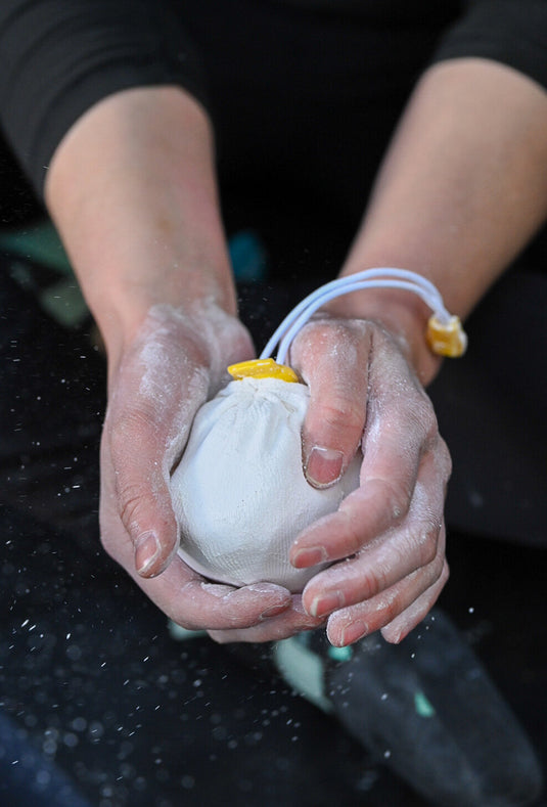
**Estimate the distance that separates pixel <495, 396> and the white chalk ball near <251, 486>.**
0.294 metres

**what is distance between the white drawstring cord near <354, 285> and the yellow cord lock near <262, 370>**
0.056 metres

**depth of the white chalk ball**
0.469 metres

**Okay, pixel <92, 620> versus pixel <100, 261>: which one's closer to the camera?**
pixel <92, 620>

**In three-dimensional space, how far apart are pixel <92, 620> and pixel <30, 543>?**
0.038 metres

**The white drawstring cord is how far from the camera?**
0.514 metres

